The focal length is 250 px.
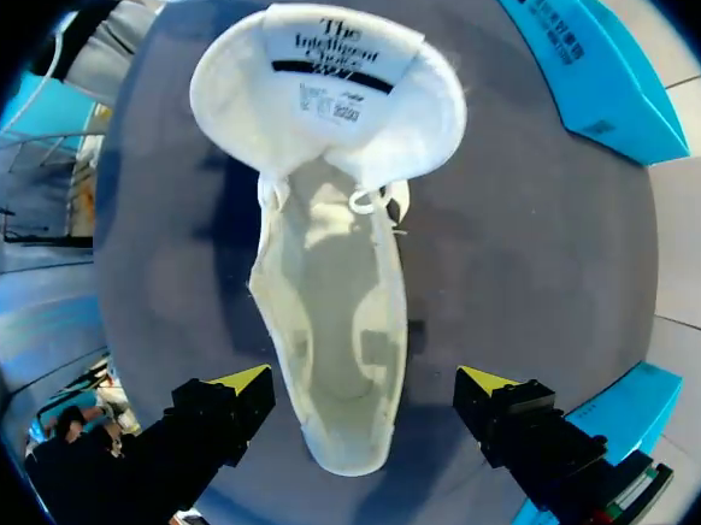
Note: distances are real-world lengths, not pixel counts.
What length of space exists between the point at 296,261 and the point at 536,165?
27.0 centimetres

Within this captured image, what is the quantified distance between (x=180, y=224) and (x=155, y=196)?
5.4 cm

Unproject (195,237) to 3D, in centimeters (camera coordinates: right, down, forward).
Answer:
(-15.0, -2.6, 21.3)

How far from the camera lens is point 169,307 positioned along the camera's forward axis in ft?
0.709

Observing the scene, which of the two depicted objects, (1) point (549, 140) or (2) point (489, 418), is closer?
(2) point (489, 418)

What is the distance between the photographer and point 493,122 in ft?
0.683

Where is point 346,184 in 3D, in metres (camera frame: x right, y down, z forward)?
(-0.004, -0.061, 0.194)

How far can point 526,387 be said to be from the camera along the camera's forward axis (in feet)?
0.215

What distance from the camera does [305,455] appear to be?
223 millimetres

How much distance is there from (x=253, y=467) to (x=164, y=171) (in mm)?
365

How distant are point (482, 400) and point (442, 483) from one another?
0.299 meters

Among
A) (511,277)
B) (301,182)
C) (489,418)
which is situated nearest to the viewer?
(489,418)

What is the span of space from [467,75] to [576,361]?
38.7 cm

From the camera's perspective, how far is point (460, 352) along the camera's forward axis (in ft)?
0.715

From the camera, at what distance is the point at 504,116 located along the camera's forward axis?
0.208 metres

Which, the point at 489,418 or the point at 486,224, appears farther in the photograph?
the point at 486,224

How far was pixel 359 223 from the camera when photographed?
0.203 meters

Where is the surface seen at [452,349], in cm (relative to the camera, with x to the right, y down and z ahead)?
(9.7, 8.3, 21.8)

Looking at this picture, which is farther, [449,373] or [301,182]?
[449,373]

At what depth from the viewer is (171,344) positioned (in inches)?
8.57

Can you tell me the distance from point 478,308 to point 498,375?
8.4 centimetres

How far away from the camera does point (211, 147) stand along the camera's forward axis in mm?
210

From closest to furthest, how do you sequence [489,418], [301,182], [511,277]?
[489,418] → [301,182] → [511,277]
